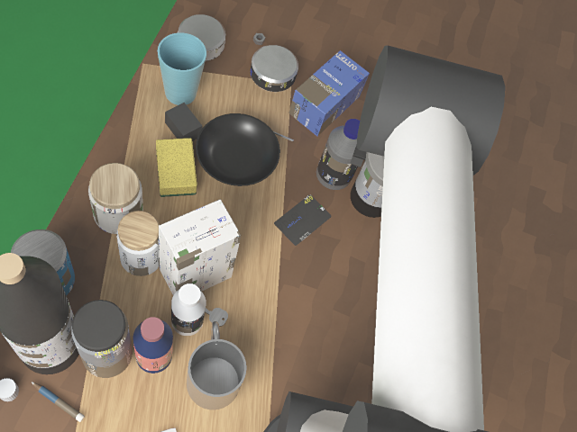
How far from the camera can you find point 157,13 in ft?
8.189

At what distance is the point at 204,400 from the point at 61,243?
295 mm

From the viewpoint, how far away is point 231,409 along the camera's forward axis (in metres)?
1.032

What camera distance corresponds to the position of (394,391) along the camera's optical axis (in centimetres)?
46.6

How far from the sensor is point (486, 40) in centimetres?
142.1

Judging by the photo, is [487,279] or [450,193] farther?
[487,279]

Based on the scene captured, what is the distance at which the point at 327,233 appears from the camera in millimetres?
1180

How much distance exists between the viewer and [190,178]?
1.147 meters

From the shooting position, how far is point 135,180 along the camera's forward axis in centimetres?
105.4

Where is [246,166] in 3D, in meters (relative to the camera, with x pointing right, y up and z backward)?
(-0.071, 0.085, -1.207)

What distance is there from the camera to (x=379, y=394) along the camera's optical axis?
1.566ft

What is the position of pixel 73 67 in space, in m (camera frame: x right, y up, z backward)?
(-0.711, 0.490, -2.346)

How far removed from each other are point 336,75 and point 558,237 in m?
0.482

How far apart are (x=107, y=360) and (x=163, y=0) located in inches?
73.62

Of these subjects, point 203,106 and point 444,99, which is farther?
point 203,106

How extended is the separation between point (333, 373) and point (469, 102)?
58.7 centimetres

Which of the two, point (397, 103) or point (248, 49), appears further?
point (248, 49)
